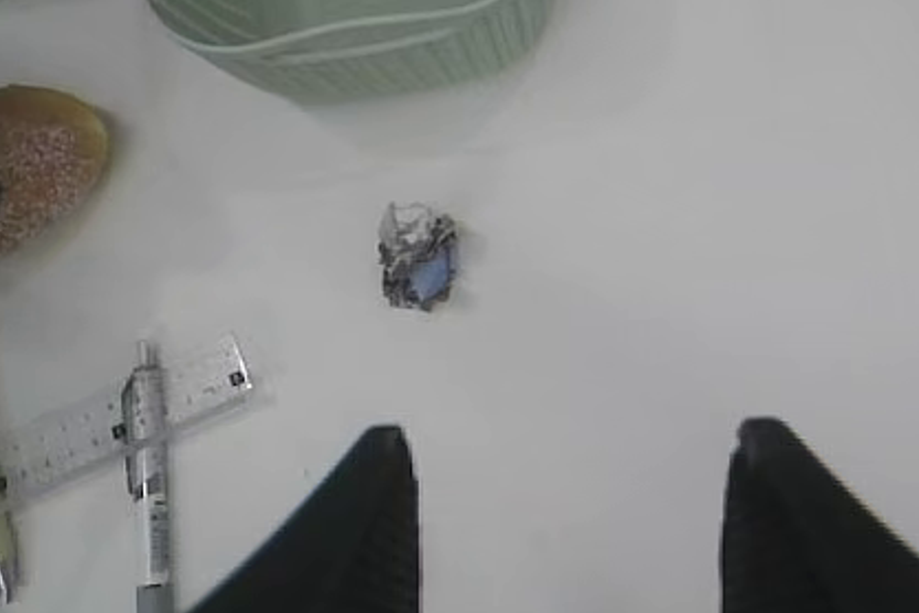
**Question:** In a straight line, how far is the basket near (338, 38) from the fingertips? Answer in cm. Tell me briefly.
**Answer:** Roughly 27.6 cm.

